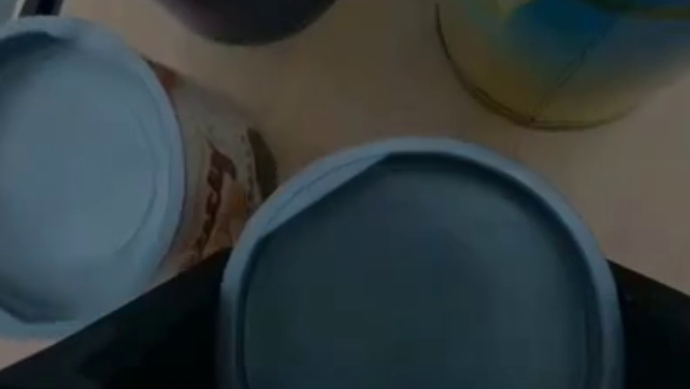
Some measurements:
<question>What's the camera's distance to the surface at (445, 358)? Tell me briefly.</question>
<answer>About 3.6 in.</answer>
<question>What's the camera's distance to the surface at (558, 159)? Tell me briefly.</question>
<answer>About 5.9 in.</answer>
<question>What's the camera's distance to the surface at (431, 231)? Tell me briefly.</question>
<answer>About 3.6 in.</answer>
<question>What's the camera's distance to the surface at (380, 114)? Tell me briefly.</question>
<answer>About 6.3 in.</answer>
